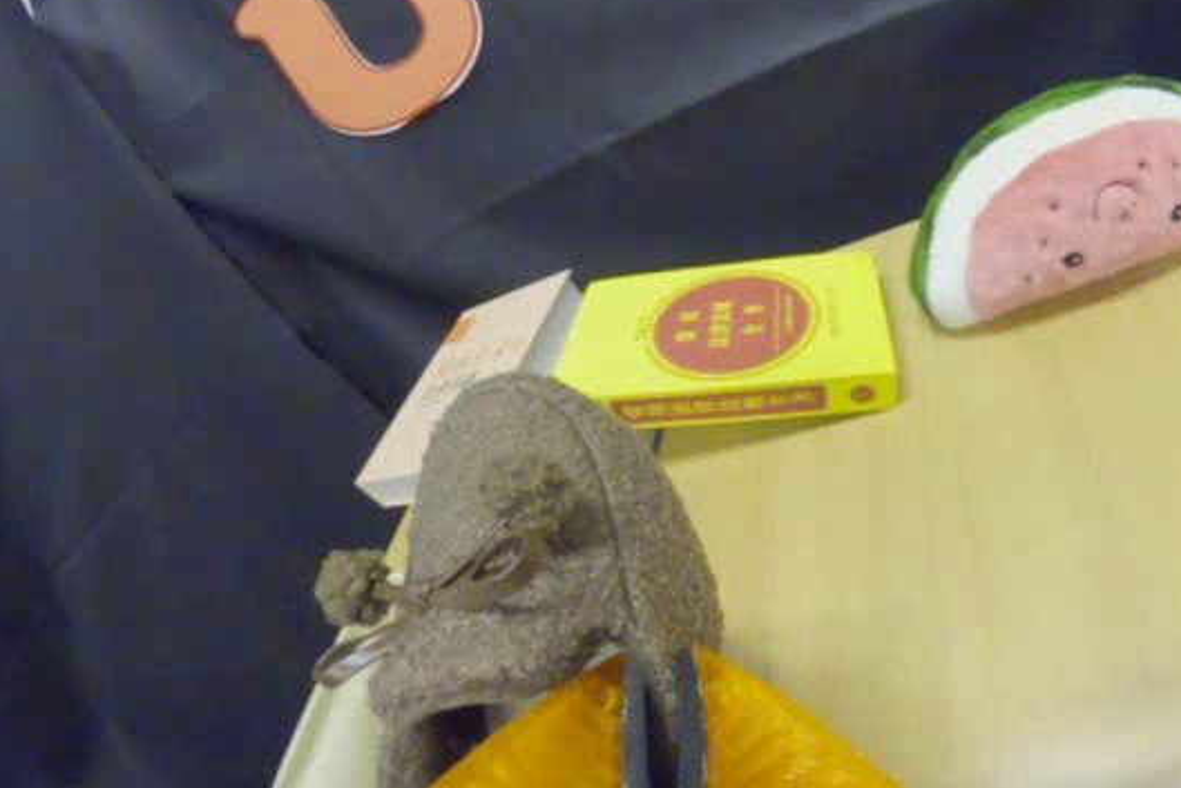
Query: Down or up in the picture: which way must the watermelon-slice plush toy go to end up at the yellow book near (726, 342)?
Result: down
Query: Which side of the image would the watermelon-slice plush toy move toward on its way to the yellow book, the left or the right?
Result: left
